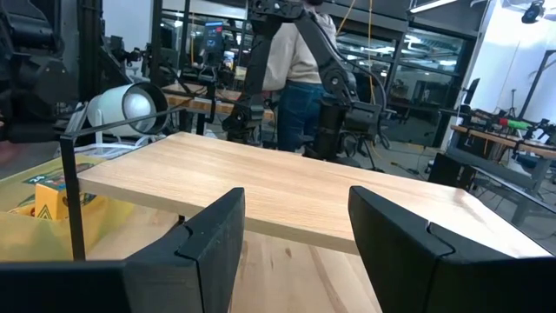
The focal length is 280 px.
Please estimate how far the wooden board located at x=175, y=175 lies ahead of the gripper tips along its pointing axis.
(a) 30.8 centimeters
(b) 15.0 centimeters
(b) 15.0 centimeters
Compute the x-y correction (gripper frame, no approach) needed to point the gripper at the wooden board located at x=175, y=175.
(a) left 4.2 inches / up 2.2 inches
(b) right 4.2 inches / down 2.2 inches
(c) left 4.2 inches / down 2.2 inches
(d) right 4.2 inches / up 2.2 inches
(c) left 4.2 inches / down 2.2 inches
